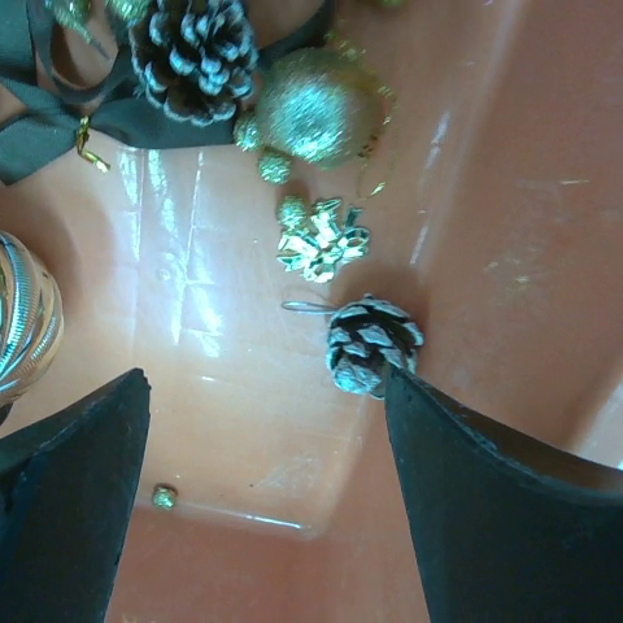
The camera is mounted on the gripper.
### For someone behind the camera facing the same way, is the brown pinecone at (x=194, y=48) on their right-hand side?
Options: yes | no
no

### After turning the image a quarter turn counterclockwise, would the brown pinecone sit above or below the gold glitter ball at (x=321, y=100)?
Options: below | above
below

